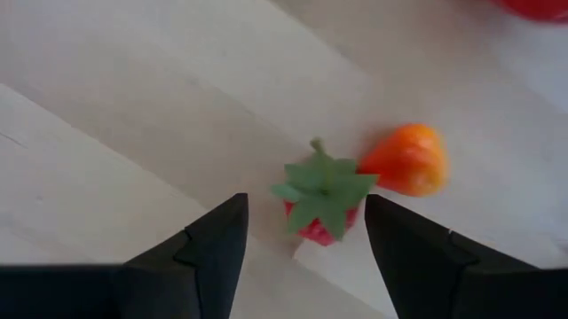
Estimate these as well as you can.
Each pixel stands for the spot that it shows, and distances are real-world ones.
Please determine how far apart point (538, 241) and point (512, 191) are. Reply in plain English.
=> roughly 1.3 inches
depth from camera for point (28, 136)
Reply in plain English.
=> Estimated at 4.7 inches.
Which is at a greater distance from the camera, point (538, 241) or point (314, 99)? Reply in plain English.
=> Point (538, 241), I'd say.
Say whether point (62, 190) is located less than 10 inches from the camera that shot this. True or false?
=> true
